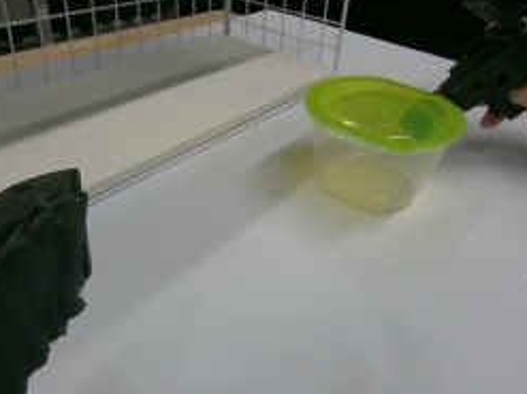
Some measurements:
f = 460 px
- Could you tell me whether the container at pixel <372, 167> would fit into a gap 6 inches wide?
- Yes.
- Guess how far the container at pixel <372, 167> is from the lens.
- About 11.4 inches.
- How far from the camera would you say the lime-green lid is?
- About 13.3 inches.
